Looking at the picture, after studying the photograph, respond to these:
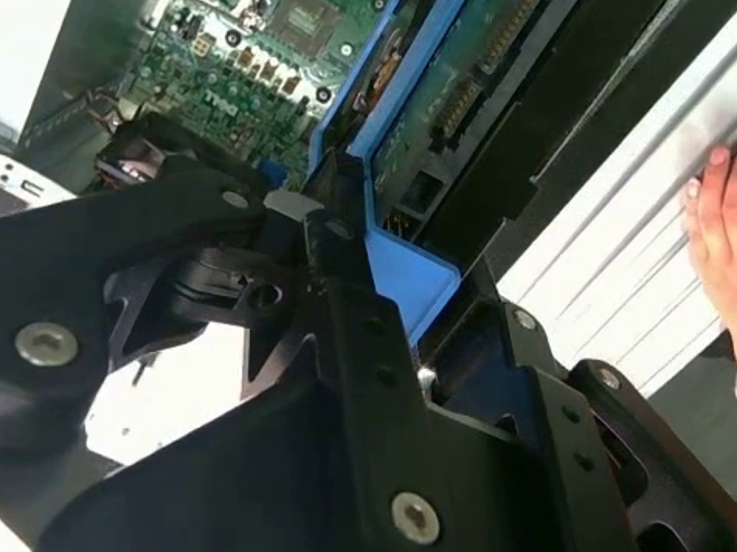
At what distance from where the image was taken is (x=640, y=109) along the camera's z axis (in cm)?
28.7

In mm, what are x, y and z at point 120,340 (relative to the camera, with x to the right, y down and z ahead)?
(-38, 10, 94)

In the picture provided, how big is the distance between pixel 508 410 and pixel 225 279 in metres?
0.052

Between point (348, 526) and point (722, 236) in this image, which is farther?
point (722, 236)

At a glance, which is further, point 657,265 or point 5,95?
point 657,265

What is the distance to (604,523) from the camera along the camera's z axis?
7.7cm

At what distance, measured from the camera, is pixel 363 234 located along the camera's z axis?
0.386ft

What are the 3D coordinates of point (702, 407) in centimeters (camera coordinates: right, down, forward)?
(90.9, 35.7, 169.5)

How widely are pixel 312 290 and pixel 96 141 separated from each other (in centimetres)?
35.7

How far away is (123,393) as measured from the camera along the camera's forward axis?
62.9 cm

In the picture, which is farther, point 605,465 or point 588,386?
point 588,386

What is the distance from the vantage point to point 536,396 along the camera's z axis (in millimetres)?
97

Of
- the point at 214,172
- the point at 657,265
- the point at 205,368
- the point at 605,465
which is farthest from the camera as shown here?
the point at 205,368

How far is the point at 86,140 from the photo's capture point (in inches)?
15.51

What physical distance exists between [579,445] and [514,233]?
24.2 centimetres

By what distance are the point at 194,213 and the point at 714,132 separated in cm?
48.3

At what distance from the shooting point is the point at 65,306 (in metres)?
0.072

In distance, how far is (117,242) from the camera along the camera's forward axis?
85 mm

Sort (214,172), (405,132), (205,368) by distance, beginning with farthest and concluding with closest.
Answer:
(205,368)
(405,132)
(214,172)

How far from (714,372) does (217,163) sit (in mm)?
1625

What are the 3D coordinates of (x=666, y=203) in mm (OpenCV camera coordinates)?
(243, -59, 502)

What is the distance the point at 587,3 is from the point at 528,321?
0.061 meters

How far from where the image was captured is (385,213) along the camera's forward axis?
13.3 centimetres
